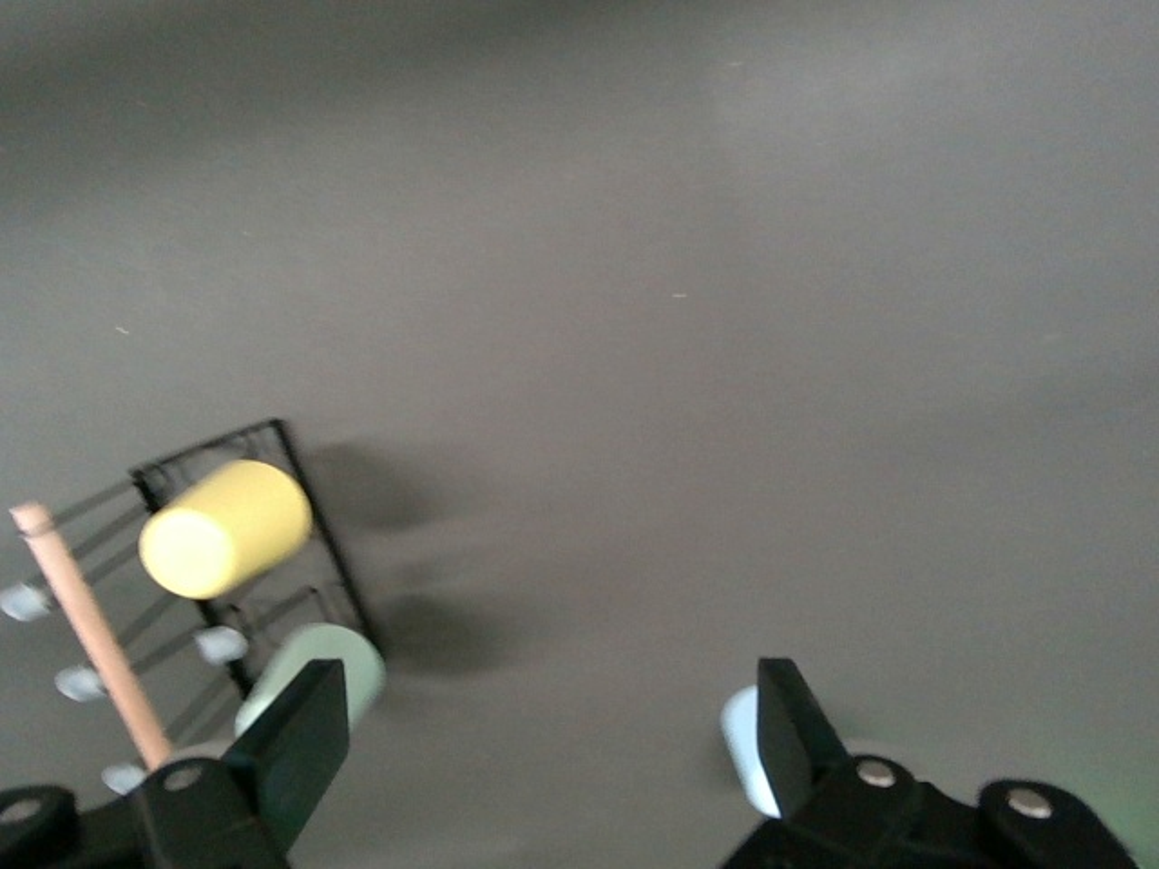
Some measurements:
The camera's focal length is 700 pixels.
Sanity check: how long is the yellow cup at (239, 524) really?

10.9 centimetres

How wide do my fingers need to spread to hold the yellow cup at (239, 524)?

7.0 centimetres

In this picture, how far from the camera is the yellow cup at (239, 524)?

44.1 centimetres

